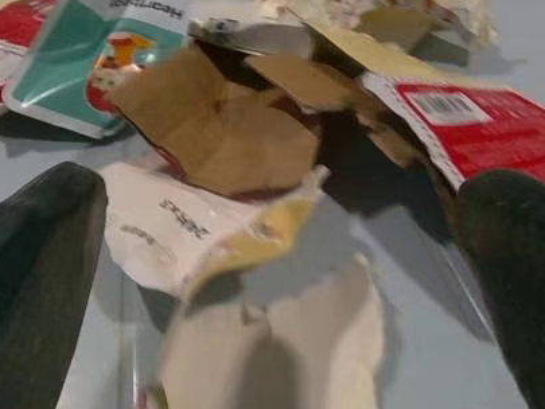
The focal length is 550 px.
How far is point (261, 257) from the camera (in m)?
0.159
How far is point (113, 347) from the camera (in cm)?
17.0
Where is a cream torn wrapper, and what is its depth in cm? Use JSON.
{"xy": [272, 397], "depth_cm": 15.4}
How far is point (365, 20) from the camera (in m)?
0.309
